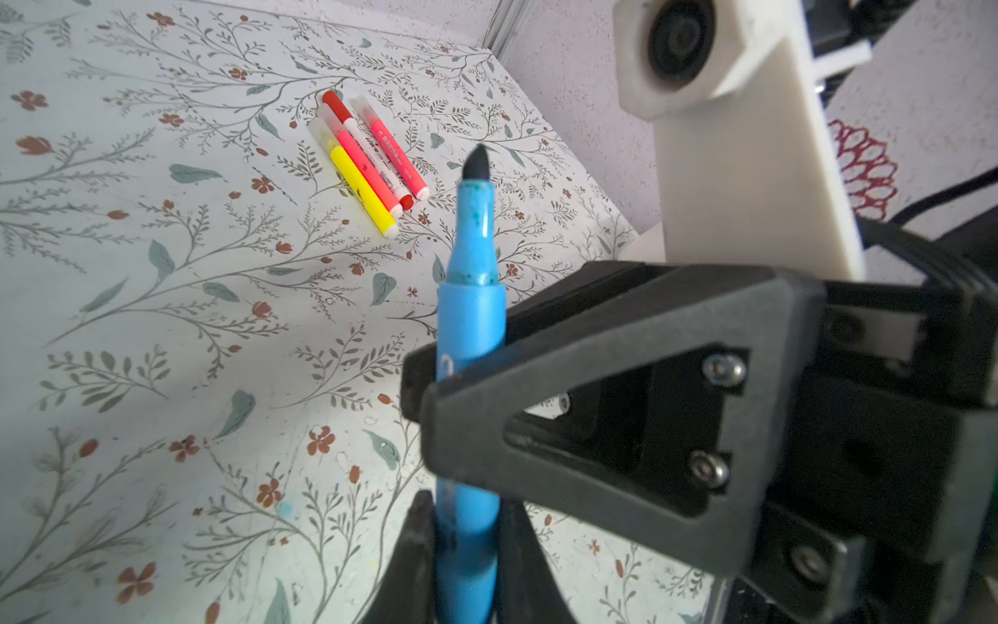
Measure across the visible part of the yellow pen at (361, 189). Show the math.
Actual size ≈ 14.2 cm
Opposite edges: (312, 120), (394, 236)
Size in pixels = √((394 - 312)² + (236 - 120)²) = 142 px
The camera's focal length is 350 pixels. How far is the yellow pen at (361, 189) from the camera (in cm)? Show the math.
Distance from the camera = focal length × actual size / size in pixels = 350 × 14.2 / 142 = 35.0 cm
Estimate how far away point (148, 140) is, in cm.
26.3
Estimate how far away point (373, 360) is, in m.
0.262
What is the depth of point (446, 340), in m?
0.074
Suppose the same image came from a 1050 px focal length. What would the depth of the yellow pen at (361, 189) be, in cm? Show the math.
Distance from the camera = focal length × actual size / size in pixels = 1050 × 14.2 / 142 = 105.0 cm
